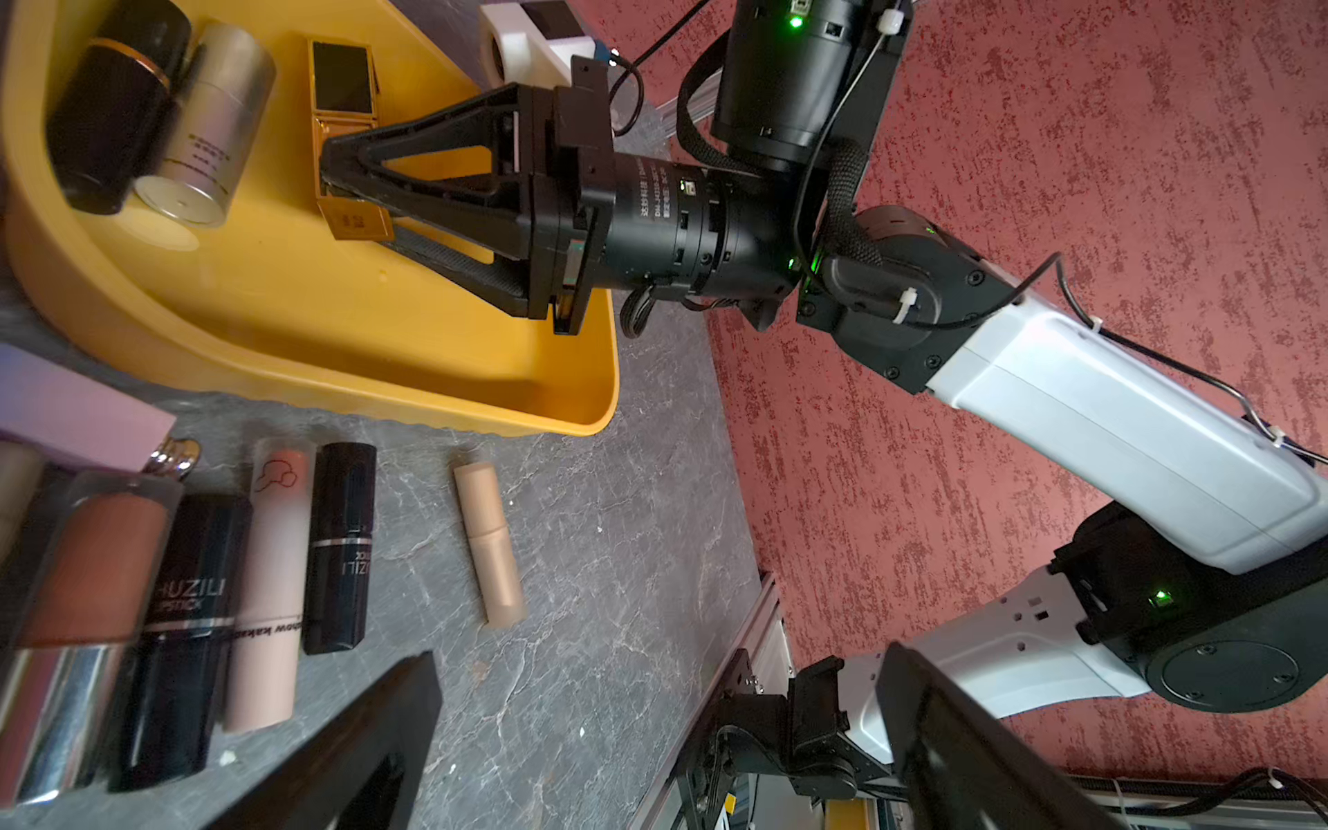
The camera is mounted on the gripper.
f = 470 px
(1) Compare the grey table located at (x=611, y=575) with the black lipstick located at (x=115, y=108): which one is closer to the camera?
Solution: black lipstick
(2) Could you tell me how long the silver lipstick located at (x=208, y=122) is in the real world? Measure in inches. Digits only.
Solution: 3.0
